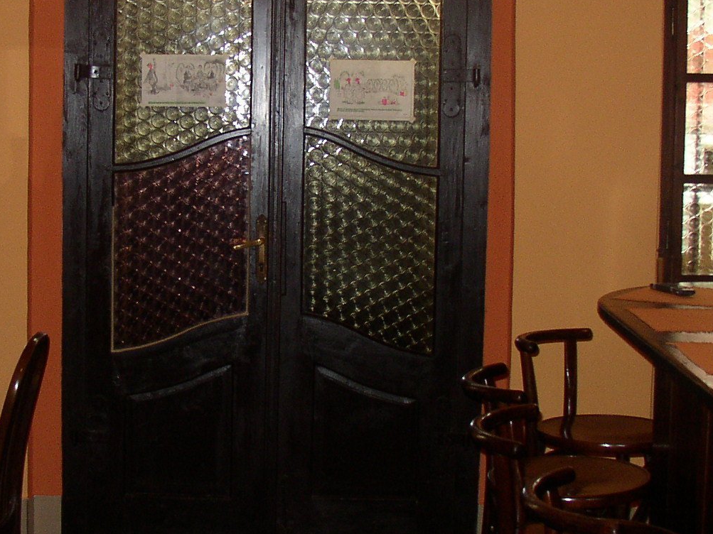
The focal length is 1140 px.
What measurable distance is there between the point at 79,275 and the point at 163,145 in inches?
22.4

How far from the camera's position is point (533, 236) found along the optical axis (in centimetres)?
425

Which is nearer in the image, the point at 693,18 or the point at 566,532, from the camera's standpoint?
the point at 566,532

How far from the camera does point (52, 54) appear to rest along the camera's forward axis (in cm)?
410

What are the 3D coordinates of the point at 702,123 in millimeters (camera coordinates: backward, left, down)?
(-4721, -1401, -584)

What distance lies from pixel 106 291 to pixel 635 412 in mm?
2025

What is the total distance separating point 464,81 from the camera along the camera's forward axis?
4.18m

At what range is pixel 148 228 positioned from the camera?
4.18 m

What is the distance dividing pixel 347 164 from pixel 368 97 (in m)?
0.26

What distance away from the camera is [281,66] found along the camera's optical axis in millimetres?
4118

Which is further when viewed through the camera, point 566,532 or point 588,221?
point 588,221

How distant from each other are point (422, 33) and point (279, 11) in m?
0.53

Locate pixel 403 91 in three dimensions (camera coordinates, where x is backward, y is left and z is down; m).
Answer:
(-4.19, -0.17, -0.64)

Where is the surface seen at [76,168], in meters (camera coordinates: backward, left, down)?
(-4.12, 1.03, -0.36)

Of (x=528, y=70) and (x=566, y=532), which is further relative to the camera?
(x=528, y=70)

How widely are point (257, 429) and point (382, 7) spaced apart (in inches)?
63.7

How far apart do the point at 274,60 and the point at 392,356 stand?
1173 millimetres

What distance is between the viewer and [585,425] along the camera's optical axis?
358 cm

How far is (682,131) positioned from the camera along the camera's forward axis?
15.4 ft

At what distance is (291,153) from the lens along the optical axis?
416 cm

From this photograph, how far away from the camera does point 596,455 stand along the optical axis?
11.1ft
